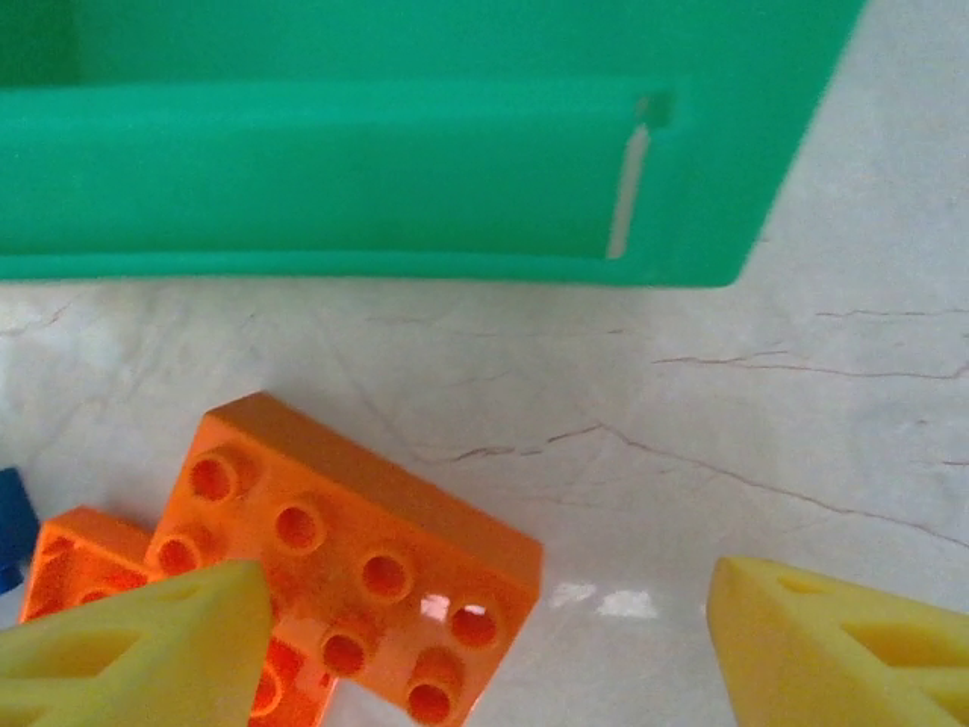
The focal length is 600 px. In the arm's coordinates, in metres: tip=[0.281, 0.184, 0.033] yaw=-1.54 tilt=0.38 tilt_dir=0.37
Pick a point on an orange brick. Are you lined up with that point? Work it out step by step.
Orange brick: at (405, 586)
Where the gripper would land: (489, 578)
Gap right in the picture: about -0.013 m
Gap up in the picture: about -0.001 m
Picture right, in the arm's axes = (cos(yaw), sin(yaw)) = (cos(-1.54), sin(-1.54)) = (0.031, -1.000)
Picture up, in the arm's axes = (-sin(yaw), cos(yaw)) = (1.000, 0.031)
Move = gap right * picture right + gap up * picture up = -0.013 * (0.031, -1.000) + (-0.001) * (1.000, 0.031) = (-0.001, 0.013) m
Target = tip + move = (0.281, 0.184) + (-0.001, 0.013) = (0.280, 0.197) m
Length of the move = sqrt((-0.001)^2 + 0.013^2) = 0.013 m
Lined up (within 0.02 m)? 0.013 < 0.02, so yes
